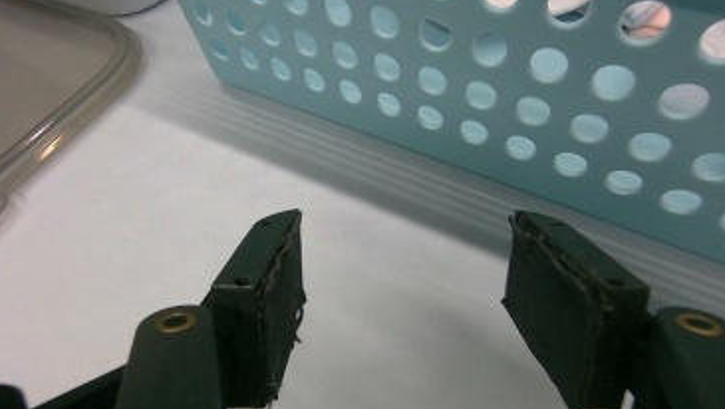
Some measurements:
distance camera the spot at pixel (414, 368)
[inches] about 4.6 inches
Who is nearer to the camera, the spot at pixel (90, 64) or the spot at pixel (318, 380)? the spot at pixel (318, 380)
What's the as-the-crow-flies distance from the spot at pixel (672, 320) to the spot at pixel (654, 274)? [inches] about 3.1 inches
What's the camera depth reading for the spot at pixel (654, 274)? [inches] about 5.0 inches
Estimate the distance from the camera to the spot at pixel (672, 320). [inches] about 2.4 inches
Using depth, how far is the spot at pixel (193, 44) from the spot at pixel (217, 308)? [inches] about 7.0 inches
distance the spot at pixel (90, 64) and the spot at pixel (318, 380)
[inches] about 7.3 inches
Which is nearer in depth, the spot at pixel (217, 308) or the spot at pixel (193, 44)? the spot at pixel (217, 308)
